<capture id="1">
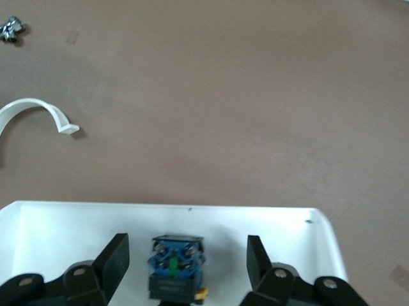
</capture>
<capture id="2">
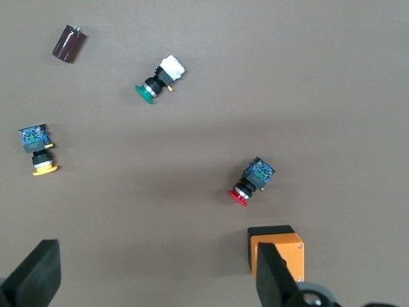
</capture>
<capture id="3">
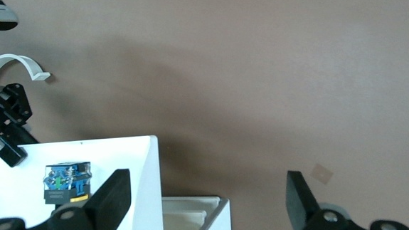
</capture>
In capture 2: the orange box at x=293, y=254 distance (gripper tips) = 0.429 metres
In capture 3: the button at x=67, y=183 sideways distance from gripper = 0.159 metres to the left
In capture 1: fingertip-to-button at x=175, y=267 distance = 0.023 metres
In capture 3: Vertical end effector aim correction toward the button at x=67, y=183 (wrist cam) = down
